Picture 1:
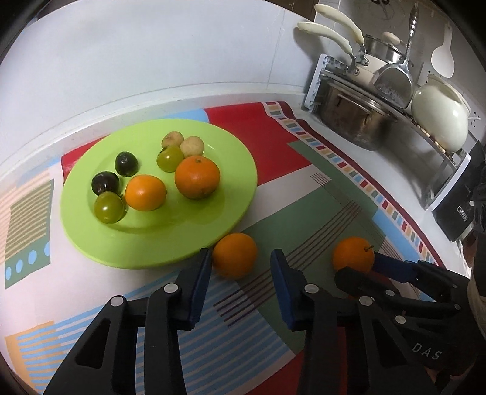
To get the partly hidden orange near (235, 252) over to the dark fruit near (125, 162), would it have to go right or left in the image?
Left.

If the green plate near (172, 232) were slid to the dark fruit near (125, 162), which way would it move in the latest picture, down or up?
Up.

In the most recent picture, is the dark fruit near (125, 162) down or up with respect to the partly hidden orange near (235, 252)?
Up.

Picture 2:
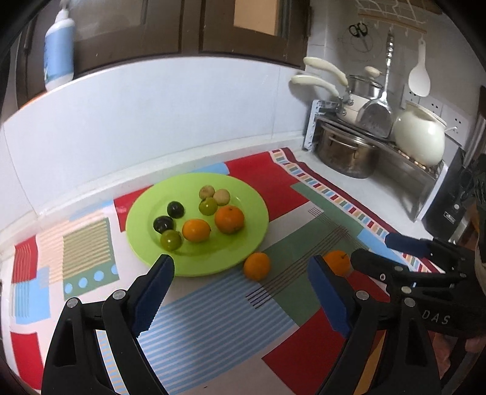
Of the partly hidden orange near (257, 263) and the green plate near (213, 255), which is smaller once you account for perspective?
The partly hidden orange.

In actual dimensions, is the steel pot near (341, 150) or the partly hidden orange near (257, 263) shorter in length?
The partly hidden orange.

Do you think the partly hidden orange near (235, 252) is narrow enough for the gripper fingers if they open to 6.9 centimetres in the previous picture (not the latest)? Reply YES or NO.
YES.

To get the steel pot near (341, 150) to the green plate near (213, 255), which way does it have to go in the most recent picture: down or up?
Down.

